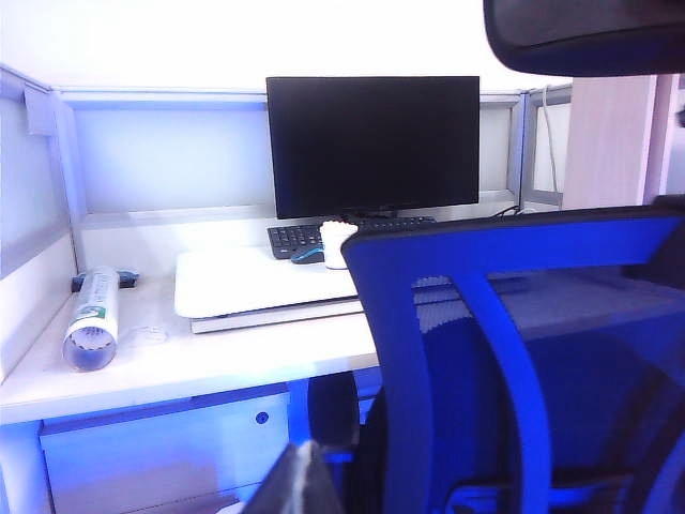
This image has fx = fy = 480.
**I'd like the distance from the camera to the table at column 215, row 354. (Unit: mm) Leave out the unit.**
761

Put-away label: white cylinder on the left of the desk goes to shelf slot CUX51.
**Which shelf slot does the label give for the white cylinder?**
Shelf slot CUX51

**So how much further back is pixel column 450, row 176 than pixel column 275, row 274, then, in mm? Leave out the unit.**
214

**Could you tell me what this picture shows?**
It shows an office cubicle with a white desk holding a monitor, keyboard, mouse and a clear-ended tube, with a blue mesh-backed chair in front.

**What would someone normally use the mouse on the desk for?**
It is used to move the pointer and click on things on a computer.

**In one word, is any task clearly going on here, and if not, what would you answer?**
Unclear

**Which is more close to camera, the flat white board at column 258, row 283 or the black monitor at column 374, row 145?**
flat white board

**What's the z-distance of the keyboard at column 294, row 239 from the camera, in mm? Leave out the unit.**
1211

